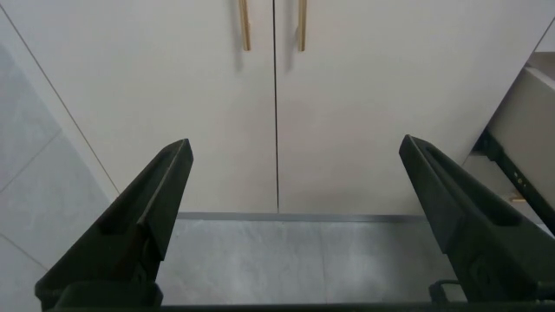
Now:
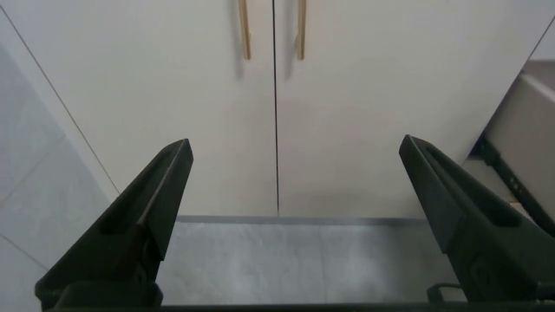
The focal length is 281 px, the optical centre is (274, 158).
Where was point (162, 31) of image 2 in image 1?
[160, 24]
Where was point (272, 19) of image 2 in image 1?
[272, 12]
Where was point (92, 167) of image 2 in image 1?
[90, 164]
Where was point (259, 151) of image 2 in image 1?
[259, 147]
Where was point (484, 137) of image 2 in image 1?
[487, 132]
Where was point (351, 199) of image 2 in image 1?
[352, 196]
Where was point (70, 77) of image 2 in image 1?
[66, 72]
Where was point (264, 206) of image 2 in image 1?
[263, 204]
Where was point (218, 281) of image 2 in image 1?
[217, 278]
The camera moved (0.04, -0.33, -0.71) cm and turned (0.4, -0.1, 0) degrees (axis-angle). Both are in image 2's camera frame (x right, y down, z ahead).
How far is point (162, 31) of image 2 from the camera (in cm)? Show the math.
Same point in image 1: (160, 24)
Lens distortion: small
With the camera's turn undone = (160, 24) rotated by (-0.4, 0.1, 0) degrees = (161, 26)
Shift in y = 26 - 31 = -5 px, too small to triangulate
Estimated depth ~ 41.3 cm
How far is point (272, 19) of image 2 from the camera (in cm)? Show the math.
Same point in image 1: (272, 12)
Lens distortion: small
With the camera's turn undone = (272, 12) rotated by (-0.4, 0.1, 0) degrees = (272, 14)
Shift in y = 14 - 19 = -5 px, too small to triangulate
Estimated depth ~ 39.8 cm
